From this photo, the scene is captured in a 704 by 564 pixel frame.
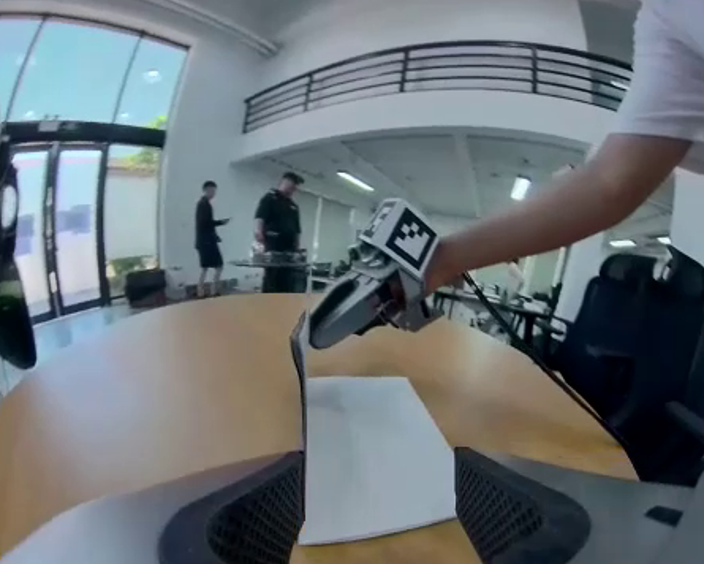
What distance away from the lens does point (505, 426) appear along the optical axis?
21.3 centimetres

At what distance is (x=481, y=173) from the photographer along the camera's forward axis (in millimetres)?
3565

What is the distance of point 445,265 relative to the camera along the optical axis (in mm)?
306

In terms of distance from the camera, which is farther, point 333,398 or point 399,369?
point 399,369

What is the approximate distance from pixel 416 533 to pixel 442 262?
294 millimetres

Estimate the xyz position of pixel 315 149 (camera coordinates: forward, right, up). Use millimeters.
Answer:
(3910, -622, 2213)

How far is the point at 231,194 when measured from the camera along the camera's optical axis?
4102mm

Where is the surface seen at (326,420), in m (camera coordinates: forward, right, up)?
(0.222, -0.029, -0.143)

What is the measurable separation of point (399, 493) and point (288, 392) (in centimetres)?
18.3

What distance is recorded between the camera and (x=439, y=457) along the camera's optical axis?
17.4 centimetres

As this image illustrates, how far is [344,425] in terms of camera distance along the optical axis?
216mm

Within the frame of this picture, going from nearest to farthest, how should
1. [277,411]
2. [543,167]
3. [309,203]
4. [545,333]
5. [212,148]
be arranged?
[277,411] → [545,333] → [543,167] → [212,148] → [309,203]

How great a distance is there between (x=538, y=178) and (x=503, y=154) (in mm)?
842

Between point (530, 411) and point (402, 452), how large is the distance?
21.0 centimetres

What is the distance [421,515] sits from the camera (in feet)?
0.38

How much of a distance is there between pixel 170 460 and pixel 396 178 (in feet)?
17.44

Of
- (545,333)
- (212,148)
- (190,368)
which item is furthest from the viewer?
(212,148)

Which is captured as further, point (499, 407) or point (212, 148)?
point (212, 148)

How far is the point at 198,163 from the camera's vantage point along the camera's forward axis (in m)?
3.53

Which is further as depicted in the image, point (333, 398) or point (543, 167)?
point (543, 167)

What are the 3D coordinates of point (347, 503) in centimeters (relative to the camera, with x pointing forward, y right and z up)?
(12.9, -0.8, -16.1)

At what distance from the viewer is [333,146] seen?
370.4 centimetres

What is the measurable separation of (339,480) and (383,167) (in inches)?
188.23
